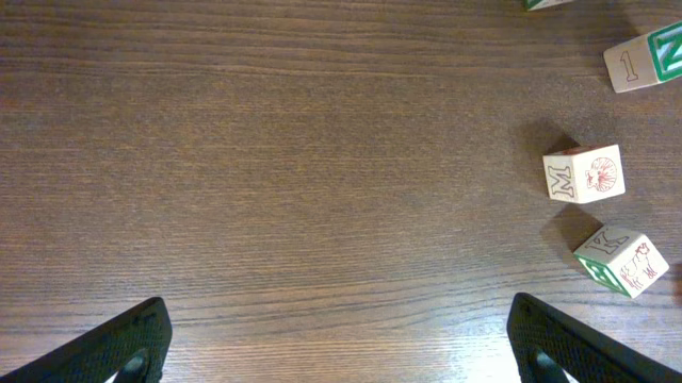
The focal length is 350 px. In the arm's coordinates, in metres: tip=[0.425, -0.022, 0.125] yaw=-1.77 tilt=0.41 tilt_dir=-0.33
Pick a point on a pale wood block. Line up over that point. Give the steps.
Pale wood block: pixel (619, 255)
Spot straight below the gripper: (329, 232)
Gap right in the image: about 0.178 m
Gap up in the image: about -0.009 m
Image right, in the arm's axes = (cos(yaw), sin(yaw)) = (cos(-1.77), sin(-1.77)) = (-0.198, -0.980)
Image up, in the arm's axes = (-sin(yaw), cos(yaw)) = (0.980, -0.198)
Move = gap right * image right + gap up * image up = 0.178 * (-0.198, -0.980) + (-0.009) * (0.980, -0.198) = (-0.044, -0.173) m
New position = tip + move = (0.425, -0.022) + (-0.044, -0.173) = (0.381, -0.195) m
Length of the move = sqrt((-0.044)^2 + (-0.173)^2) = 0.179 m
Lined up already (within 0.02 m)? 0.179 >= 0.02, so no
